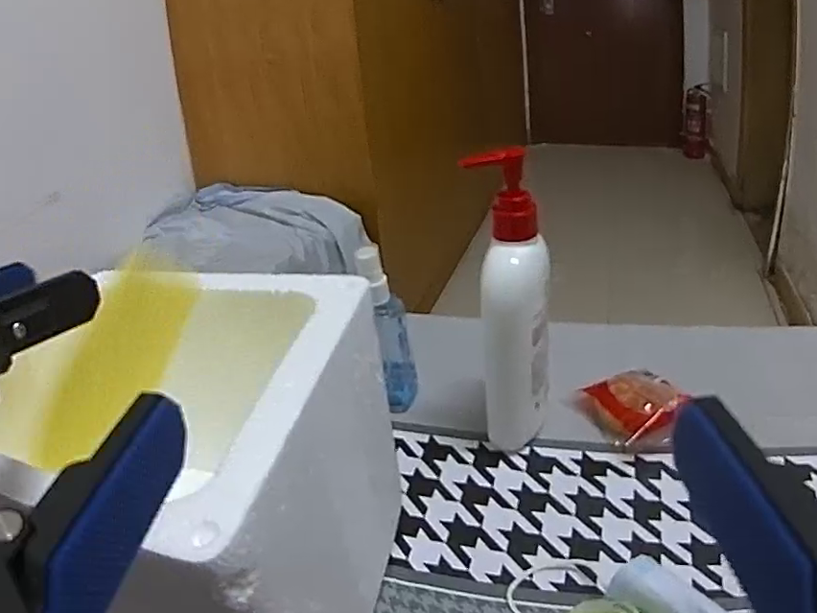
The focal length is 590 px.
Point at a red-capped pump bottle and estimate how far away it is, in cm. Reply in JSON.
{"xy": [514, 275], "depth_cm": 33.9}
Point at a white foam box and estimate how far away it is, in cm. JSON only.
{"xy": [243, 609], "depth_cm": 14.6}
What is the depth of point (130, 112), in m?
1.397
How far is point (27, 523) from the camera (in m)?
0.063
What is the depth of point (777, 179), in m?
2.409
